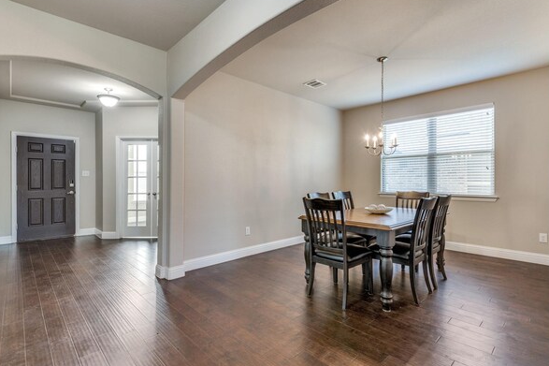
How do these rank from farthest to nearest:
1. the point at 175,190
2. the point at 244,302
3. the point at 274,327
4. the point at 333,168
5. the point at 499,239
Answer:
the point at 333,168, the point at 499,239, the point at 175,190, the point at 244,302, the point at 274,327

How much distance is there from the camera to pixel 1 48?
2321mm

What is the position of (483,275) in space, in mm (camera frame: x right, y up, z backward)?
(2568, -1137, -3431)

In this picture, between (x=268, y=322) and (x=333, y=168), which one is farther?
(x=333, y=168)

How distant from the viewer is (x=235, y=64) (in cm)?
368

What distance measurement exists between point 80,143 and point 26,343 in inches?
200

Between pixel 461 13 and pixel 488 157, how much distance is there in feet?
8.89

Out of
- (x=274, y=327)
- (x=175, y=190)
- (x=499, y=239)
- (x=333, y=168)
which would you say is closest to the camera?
(x=274, y=327)

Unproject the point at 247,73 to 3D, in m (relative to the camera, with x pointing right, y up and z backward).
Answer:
(-0.39, 1.60, -4.02)

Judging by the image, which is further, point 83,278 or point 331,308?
point 83,278

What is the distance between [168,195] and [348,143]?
4.10 metres

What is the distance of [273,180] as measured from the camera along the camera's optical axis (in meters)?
4.73

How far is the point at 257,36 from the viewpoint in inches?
86.3

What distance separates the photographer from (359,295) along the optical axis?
289 centimetres

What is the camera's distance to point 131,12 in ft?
8.46

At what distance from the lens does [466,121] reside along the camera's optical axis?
4.53 metres

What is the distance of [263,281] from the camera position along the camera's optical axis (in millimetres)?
3300

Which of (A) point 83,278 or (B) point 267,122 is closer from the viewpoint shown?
(A) point 83,278

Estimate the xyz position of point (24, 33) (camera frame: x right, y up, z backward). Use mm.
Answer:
(-2212, 1327, -2440)

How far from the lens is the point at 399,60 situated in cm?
350

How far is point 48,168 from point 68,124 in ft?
3.23

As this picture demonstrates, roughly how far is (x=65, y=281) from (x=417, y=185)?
5.52 m

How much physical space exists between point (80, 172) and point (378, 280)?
6270 mm
